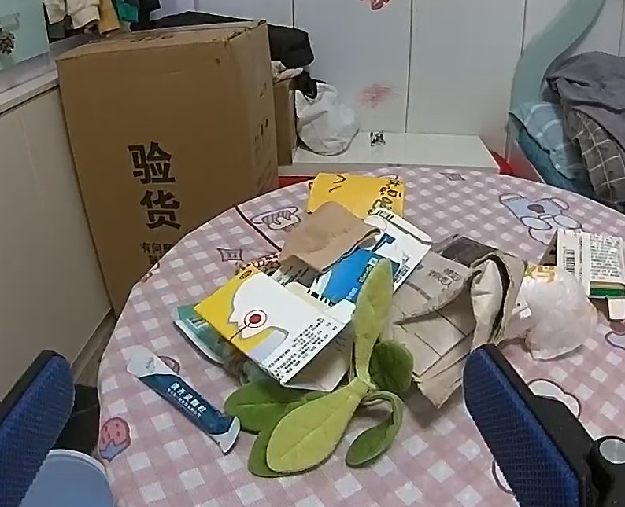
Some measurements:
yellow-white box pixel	275,328
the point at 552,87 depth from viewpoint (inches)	57
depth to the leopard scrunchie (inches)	no leopard scrunchie visible
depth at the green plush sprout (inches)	10
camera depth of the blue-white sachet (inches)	11
